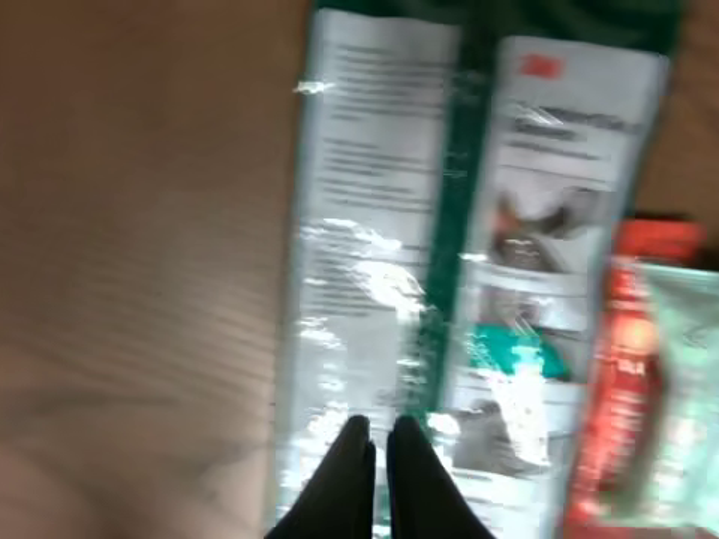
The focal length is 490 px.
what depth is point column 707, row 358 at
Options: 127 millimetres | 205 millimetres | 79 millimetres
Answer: 205 millimetres
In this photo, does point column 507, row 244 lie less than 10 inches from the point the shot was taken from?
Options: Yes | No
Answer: Yes
